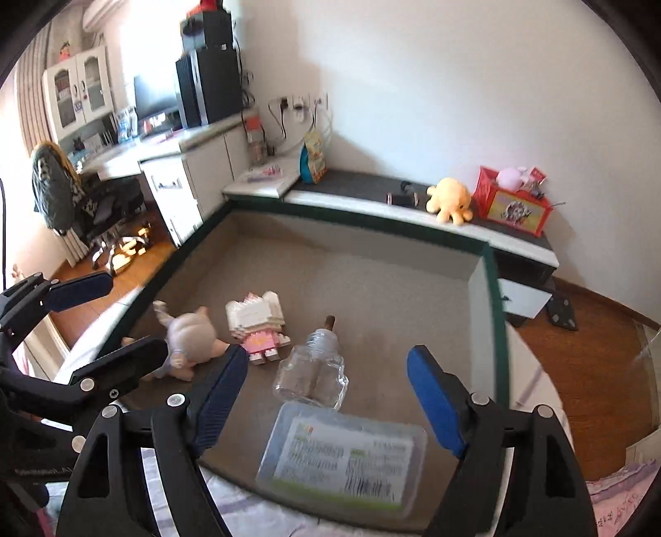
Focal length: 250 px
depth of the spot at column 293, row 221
I'd say 26.4 cm.
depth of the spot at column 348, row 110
I'd say 96.2 cm.
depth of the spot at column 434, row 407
I'd say 7.9 cm.
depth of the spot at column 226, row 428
I'd say 15.2 cm.
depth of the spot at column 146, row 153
I'd say 77.7 cm.
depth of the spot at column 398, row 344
I'd say 19.8 cm.
